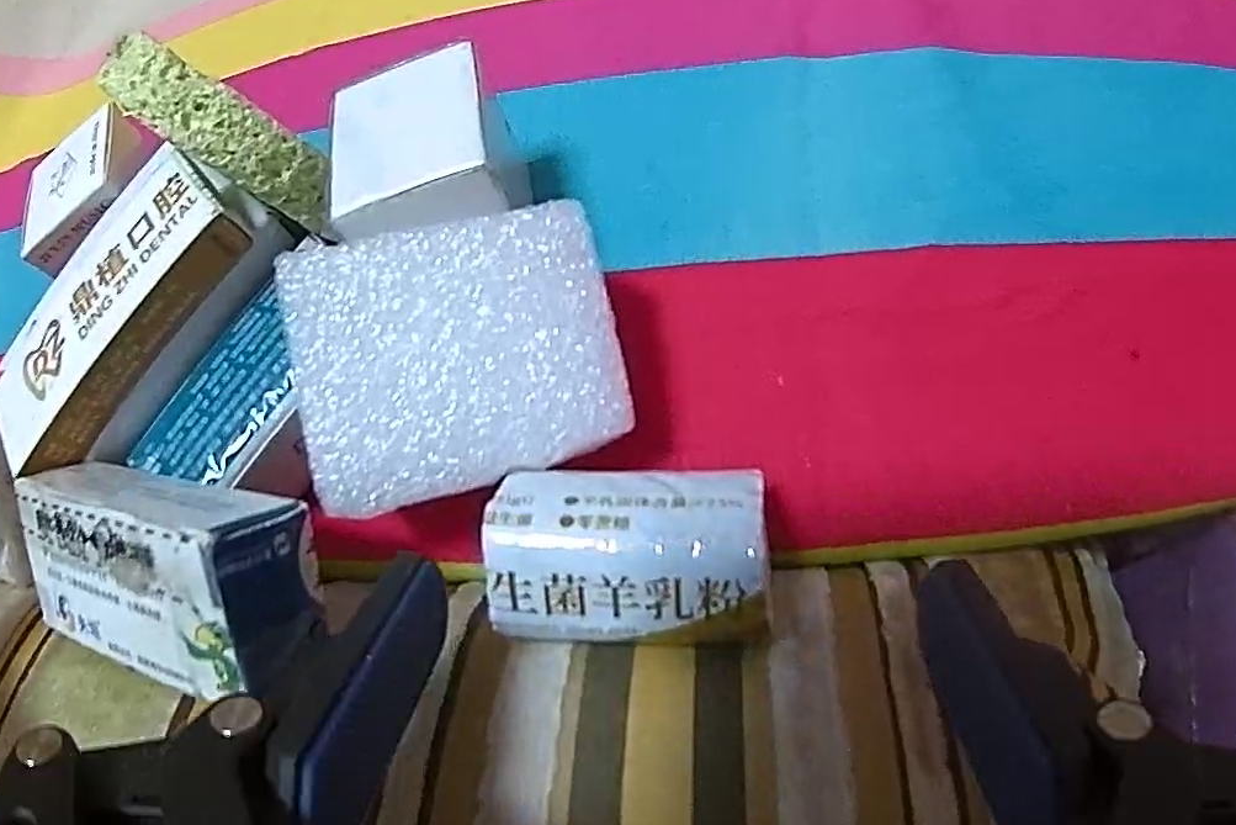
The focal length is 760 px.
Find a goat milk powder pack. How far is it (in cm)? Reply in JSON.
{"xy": [627, 555], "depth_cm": 11.9}
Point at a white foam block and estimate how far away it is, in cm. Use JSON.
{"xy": [452, 370], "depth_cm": 13.2}
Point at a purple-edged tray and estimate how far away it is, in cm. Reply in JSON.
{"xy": [1204, 641], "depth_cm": 13.5}
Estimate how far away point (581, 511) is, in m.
0.12
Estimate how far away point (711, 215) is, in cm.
18.4
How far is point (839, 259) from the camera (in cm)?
17.5
